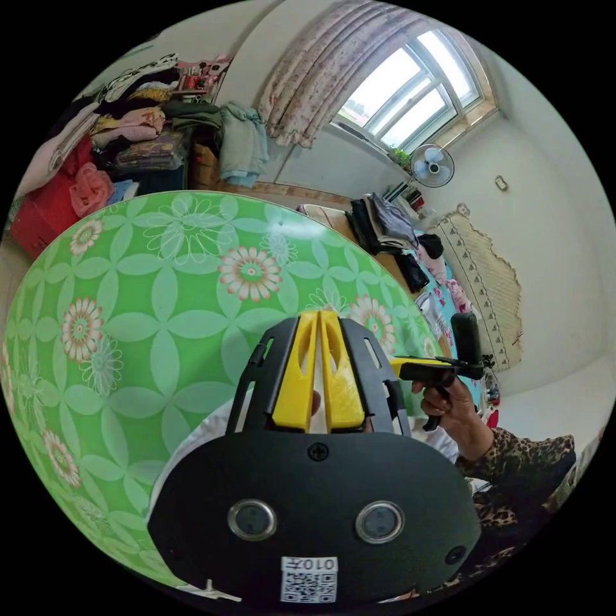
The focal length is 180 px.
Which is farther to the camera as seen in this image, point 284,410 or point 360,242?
point 360,242

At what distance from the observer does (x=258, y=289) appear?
190mm

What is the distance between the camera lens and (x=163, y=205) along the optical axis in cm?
16.0

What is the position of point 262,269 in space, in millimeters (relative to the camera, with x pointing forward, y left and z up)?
(201, 55, 52)

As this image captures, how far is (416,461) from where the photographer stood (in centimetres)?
4.0

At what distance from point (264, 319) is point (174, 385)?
0.349 feet

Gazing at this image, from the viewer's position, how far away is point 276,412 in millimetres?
64

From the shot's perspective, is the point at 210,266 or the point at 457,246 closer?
the point at 210,266

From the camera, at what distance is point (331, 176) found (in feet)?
4.192

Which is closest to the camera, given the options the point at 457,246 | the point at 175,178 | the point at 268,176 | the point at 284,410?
the point at 284,410

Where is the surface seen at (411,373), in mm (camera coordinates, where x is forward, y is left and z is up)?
(193, -122, -71)

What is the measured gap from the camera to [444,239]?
5.050ft

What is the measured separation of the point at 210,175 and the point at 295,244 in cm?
86.3

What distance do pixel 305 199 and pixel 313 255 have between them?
1497 mm

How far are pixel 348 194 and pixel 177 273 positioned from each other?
1863mm

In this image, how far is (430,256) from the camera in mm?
1148

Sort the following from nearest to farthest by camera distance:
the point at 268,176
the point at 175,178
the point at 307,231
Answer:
1. the point at 307,231
2. the point at 175,178
3. the point at 268,176

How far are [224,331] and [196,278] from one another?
6.3cm

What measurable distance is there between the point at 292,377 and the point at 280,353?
0.016 meters

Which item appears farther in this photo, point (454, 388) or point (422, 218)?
point (422, 218)

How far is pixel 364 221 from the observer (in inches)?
29.22

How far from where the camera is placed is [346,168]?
1.218 metres

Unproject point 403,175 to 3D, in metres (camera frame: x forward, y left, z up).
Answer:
(1.376, -0.954, 1.420)
